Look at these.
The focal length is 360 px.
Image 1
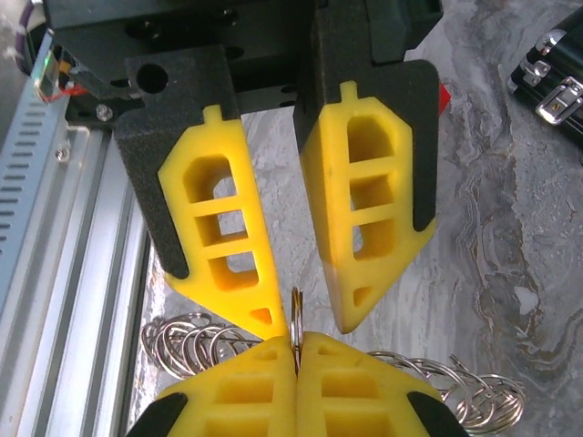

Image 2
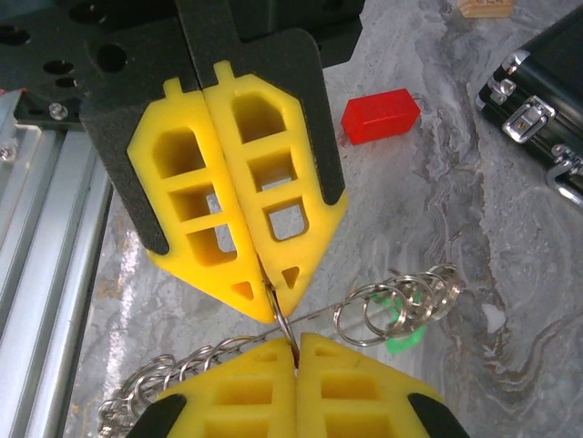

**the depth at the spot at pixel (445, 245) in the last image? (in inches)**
It's about 11.4 in away.

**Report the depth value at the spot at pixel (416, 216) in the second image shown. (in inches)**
The depth is 11.8 in.

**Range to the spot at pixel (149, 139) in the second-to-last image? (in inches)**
Somewhere near 2.9 in.

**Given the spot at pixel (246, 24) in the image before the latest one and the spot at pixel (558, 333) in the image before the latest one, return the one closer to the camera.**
Should be the spot at pixel (246, 24) in the image before the latest one.

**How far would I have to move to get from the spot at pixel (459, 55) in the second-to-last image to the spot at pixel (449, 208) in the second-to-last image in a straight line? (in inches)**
It's about 7.4 in.

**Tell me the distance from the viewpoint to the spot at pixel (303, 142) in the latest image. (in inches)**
About 3.2 in.

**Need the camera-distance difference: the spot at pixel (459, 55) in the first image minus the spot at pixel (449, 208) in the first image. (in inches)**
Looks like 2.9 in.

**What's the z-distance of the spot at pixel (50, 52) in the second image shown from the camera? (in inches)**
3.1 in or so.

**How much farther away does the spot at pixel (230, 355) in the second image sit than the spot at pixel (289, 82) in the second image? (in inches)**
My estimate is 6.1 in.

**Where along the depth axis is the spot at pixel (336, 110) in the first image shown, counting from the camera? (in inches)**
It's roughly 3.1 in from the lens.

